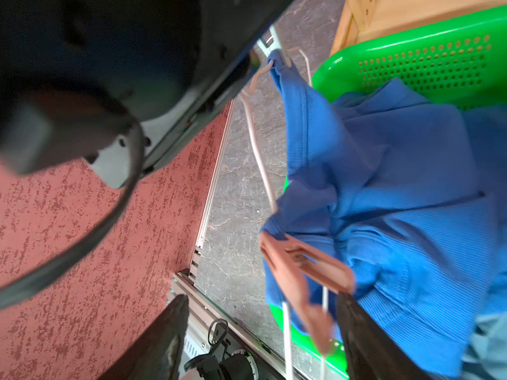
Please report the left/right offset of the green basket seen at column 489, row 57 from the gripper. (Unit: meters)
0.252 meters to the right.
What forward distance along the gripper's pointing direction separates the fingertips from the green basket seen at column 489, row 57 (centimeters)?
Estimated 20.9 centimeters.
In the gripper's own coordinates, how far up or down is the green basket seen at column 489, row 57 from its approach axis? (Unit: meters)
It's 0.101 meters up.
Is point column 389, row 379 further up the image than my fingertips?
No.
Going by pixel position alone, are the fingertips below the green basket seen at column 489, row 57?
Yes.
